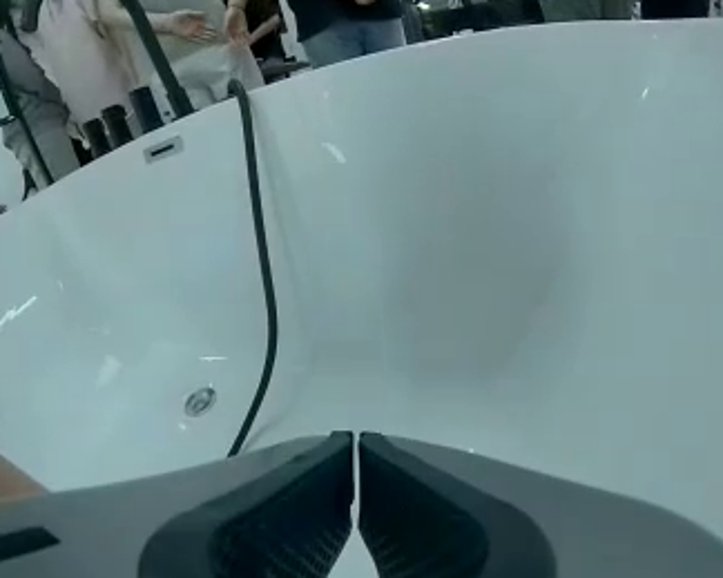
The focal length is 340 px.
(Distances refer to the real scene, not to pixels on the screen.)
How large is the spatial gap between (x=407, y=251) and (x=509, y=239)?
0.425 feet

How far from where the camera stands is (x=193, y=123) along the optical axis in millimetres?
443

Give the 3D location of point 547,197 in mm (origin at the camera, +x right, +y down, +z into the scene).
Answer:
(212, -102, 346)

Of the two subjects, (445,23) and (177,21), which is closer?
(177,21)

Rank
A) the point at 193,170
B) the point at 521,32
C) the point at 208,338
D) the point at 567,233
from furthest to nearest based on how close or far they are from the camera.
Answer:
1. the point at 208,338
2. the point at 193,170
3. the point at 567,233
4. the point at 521,32

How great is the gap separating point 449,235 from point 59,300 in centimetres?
100.9

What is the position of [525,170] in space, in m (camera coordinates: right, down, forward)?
(0.184, -0.131, 0.341)

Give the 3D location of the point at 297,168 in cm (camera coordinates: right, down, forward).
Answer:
(-8.5, -16.0, 42.7)

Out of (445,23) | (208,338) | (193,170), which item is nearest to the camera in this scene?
(193,170)

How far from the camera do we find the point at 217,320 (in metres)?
0.625

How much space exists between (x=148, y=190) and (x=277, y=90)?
32.6 cm

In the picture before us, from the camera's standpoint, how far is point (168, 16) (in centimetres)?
78.6

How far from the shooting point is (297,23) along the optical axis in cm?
88.1

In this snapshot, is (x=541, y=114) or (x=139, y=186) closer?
(x=541, y=114)

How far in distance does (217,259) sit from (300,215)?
0.641 ft

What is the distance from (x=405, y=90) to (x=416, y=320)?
303mm

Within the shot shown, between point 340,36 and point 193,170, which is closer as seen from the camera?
point 193,170

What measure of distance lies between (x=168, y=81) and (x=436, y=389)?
644 millimetres

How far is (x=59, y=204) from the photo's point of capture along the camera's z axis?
0.649 m

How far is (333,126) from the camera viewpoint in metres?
0.383

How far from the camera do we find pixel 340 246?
46.2 cm

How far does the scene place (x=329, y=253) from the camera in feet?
1.549

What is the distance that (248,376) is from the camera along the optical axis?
617 mm
